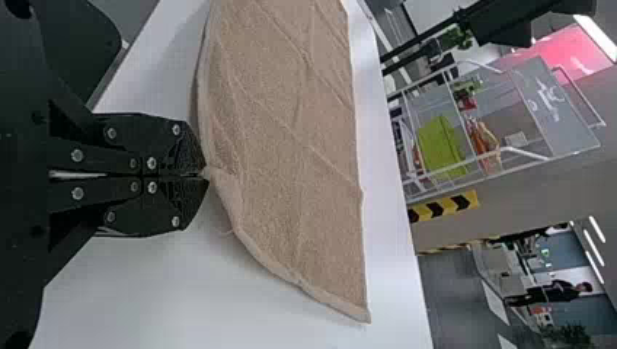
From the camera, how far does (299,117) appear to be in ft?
1.450

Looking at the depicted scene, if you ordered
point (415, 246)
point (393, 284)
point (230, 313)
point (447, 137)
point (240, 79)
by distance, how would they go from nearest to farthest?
point (230, 313)
point (240, 79)
point (393, 284)
point (447, 137)
point (415, 246)

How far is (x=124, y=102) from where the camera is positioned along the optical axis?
9.49 inches

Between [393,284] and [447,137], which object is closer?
[393,284]

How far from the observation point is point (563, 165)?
200.0 cm

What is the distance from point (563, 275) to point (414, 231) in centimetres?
874.3

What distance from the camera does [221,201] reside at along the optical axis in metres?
0.279

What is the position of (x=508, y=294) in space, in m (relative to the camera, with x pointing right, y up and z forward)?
(4.426, -2.752, 7.097)

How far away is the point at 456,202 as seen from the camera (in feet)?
7.612

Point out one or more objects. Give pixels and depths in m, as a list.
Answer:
- towel (291, 146): 0.401 m

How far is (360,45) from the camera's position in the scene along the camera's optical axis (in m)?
0.888

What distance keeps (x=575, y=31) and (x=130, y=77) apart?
3.260 meters

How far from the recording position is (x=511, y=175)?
2.164m

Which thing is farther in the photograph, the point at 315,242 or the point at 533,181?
the point at 533,181

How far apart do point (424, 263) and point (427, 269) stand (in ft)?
0.232

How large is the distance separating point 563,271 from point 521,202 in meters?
8.725

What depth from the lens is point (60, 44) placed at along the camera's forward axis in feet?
2.178

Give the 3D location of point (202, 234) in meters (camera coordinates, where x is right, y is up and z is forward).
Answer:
(-0.091, -0.051, 0.259)
